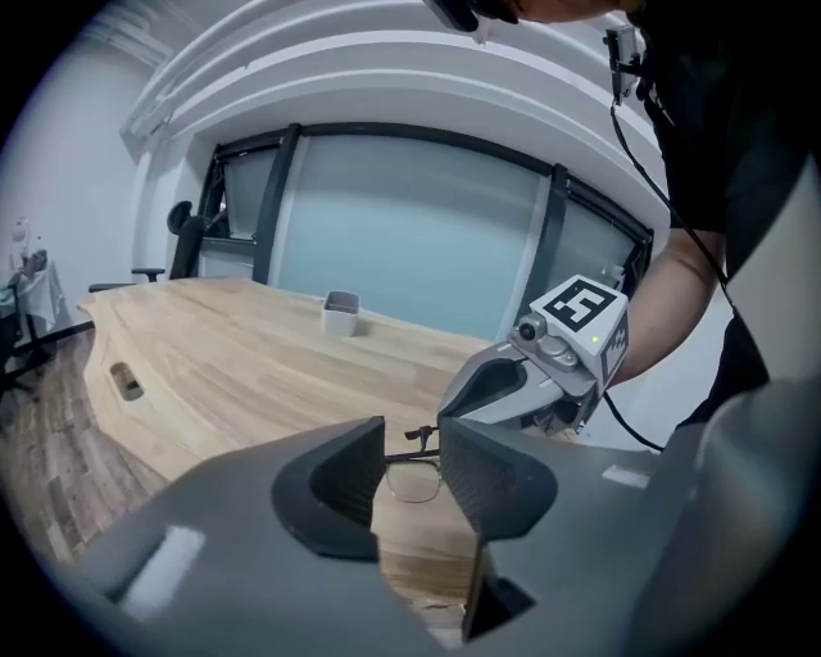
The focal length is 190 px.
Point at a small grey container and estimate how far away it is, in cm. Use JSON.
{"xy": [341, 312], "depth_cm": 45.6}
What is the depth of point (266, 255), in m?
1.12
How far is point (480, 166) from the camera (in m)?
0.92
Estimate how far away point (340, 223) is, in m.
1.09
